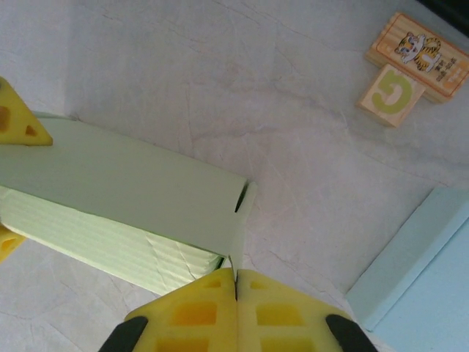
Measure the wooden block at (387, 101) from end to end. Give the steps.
Real size: about 3.2 cm
Edges: (375, 118), (406, 75)
Size in the image = sqrt((406 - 375)^2 + (118 - 75)^2) = 53 px
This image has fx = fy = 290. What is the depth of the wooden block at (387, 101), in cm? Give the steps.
Depth = focal length * real size / size in the image = 290 * 3.2 / 53 = 17.5 cm
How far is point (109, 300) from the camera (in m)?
0.235
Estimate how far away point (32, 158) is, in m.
0.121
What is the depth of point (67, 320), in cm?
24.1
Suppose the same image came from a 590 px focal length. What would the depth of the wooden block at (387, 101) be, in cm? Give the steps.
Depth = focal length * real size / size in the image = 590 * 3.2 / 53 = 35.6 cm
